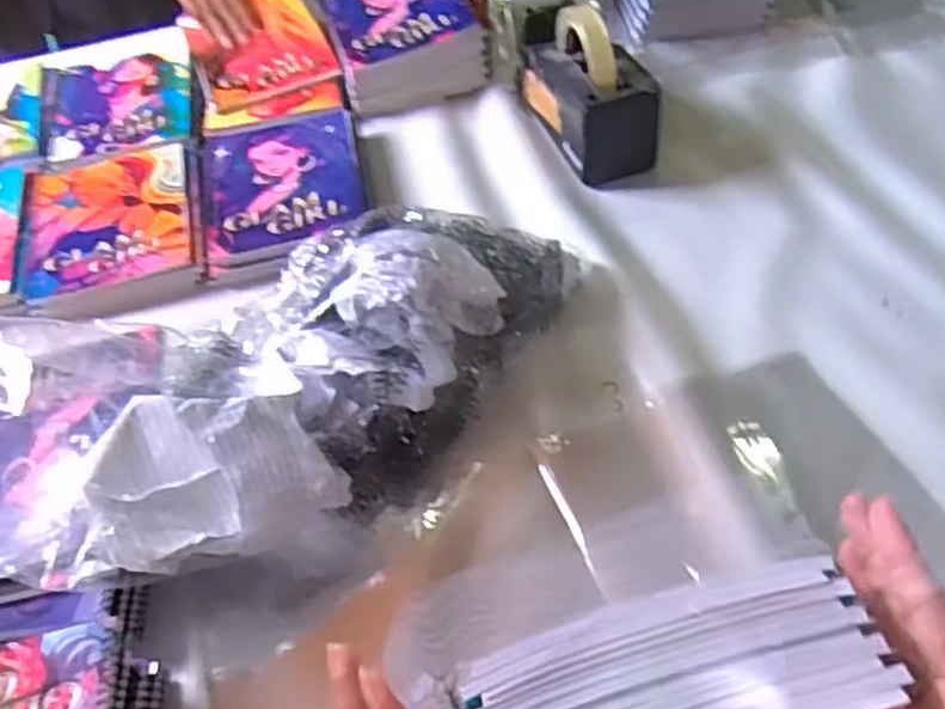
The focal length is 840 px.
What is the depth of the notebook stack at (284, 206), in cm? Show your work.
Opposite edges: (200, 212), (366, 180)
Physical size ~ 16.9 cm
Size in pixels = sqrt((366 - 200)**2 + (212 - 180)**2) = 169 px
Distance = focal length * physical size / size in pixels = 840 * 16.9 / 169 = 84.0 cm
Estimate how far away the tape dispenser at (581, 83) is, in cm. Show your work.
Opposite edges: (529, 10), (648, 172)
Physical size ~ 19.9 cm
Size in pixels = sqrt((648 - 529)**2 + (172 - 10)**2) = 201 px
Distance = focal length * physical size / size in pixels = 840 * 19.9 / 201 = 83.2 cm
